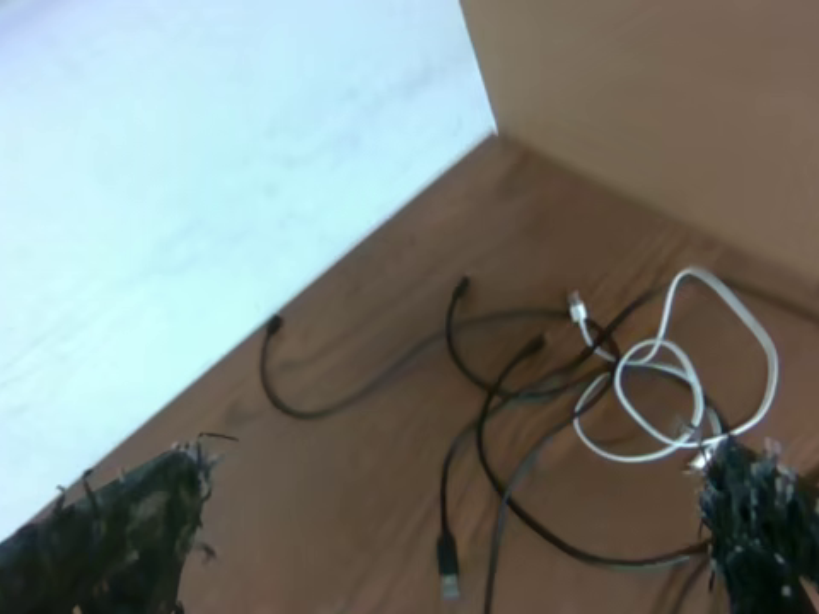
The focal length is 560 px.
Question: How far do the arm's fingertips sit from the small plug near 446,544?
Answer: 38.0 cm

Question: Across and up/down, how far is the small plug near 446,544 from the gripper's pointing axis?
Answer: right: 0.4 cm, down: 28.6 cm

